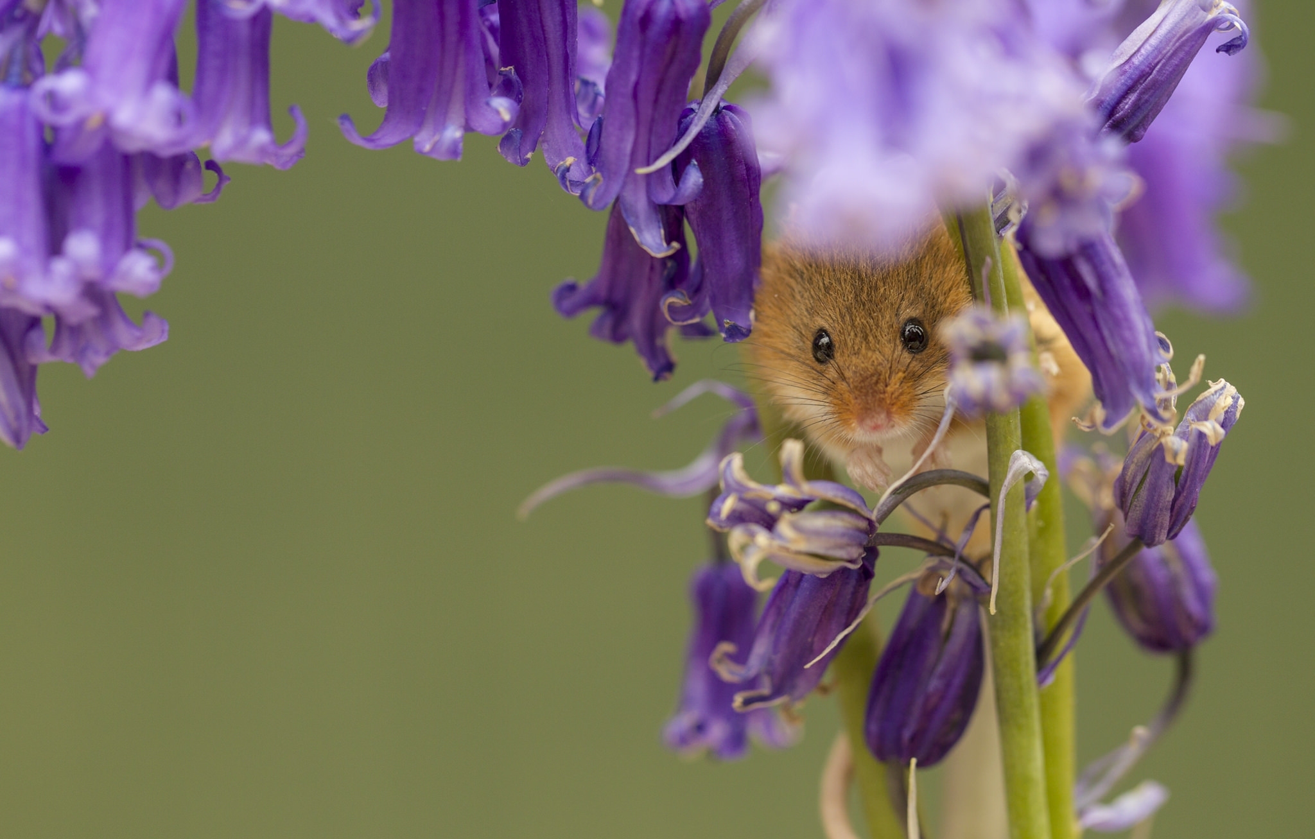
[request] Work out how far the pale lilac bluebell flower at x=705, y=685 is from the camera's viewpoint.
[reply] 196 mm
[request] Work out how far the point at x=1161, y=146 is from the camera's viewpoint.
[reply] 235 mm
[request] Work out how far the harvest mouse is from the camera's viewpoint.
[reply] 157 mm
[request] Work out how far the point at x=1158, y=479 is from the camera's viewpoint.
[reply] 155 mm
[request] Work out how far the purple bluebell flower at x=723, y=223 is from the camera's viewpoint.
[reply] 158 mm
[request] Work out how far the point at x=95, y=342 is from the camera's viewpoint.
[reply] 153 mm
